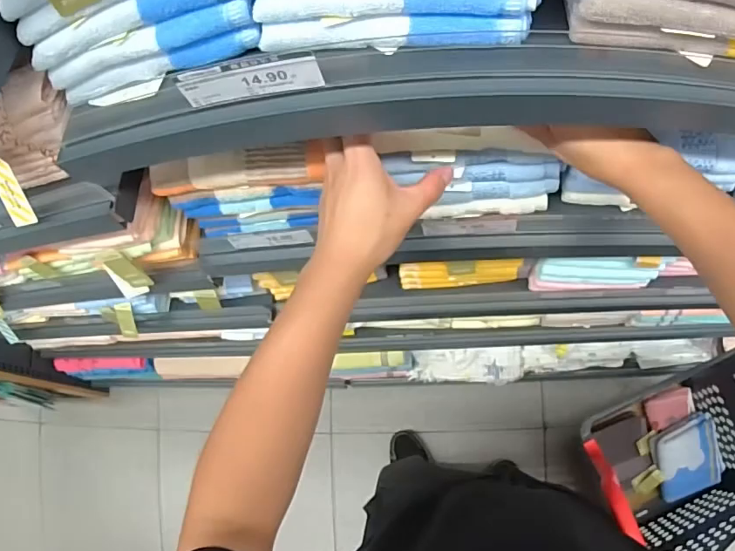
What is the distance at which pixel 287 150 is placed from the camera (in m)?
0.492

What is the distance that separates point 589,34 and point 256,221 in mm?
418

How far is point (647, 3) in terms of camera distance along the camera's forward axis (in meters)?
0.267

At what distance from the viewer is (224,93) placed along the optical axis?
1.146 ft

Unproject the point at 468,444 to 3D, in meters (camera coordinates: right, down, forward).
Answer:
(0.293, 0.502, 1.519)

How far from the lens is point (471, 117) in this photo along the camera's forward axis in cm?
46.6

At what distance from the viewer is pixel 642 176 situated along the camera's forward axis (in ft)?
1.188

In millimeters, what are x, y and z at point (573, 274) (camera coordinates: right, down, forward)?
(298, -5, 739)

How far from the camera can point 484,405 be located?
5.249 feet

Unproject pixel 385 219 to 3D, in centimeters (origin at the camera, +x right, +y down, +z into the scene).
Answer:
(1.3, -4.3, 41.1)

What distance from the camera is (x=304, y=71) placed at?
32.9cm

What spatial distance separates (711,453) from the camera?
46.51 inches

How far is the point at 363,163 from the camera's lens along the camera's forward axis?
0.412 meters
